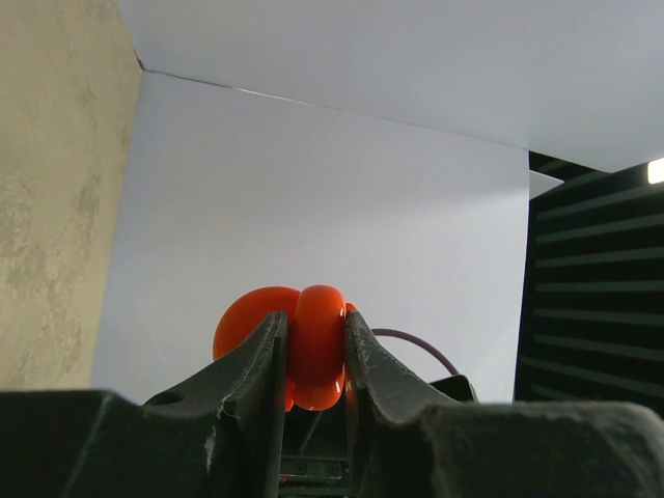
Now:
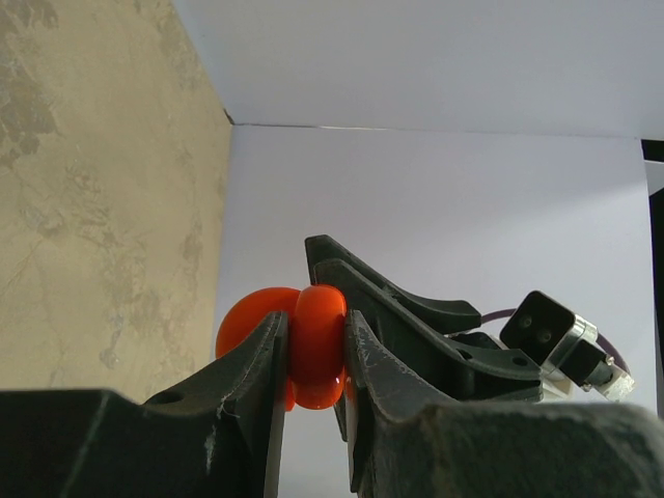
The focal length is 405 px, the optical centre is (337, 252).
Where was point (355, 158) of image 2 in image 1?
[275, 128]
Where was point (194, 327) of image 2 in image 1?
[83, 290]
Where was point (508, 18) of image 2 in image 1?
[440, 16]
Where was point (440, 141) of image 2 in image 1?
[360, 124]
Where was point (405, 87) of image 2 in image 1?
[334, 64]
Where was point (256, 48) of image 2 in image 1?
out of view
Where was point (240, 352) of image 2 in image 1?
on the gripper
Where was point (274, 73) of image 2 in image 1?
[198, 21]
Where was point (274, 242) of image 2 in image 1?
[181, 205]
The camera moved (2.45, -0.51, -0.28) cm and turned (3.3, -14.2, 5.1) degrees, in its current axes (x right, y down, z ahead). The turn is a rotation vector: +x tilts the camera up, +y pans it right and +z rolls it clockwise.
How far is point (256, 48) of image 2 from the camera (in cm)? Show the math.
Same point in image 1: out of view, so can't triangulate
Estimated depth: about 65.2 cm
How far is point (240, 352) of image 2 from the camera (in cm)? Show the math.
Same point in image 1: it moves with the camera, so can't triangulate
Estimated depth: about 10.0 cm
